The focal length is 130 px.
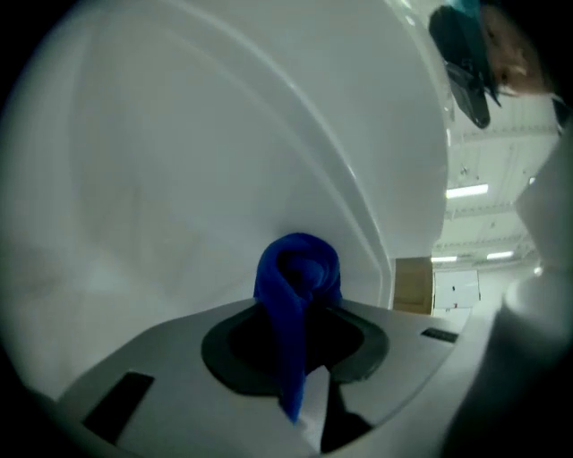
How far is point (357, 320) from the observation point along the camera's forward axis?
0.058 meters

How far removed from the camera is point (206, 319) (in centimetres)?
5.8

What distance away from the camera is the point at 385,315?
2.25 inches

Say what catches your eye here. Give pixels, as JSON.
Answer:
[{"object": "white inner wall", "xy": [197, 179]}, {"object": "bunched blue cloth", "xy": [297, 277]}]

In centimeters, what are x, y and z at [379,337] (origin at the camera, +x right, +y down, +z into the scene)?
(3.9, 4.8, 4.2)

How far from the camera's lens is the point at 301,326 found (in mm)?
76

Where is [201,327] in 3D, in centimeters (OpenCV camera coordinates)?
(-4.2, 4.9, 5.0)

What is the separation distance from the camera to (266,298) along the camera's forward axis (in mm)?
81

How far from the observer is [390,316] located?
0.180 feet

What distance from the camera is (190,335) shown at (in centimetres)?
4.3

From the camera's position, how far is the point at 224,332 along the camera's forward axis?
1.97 inches
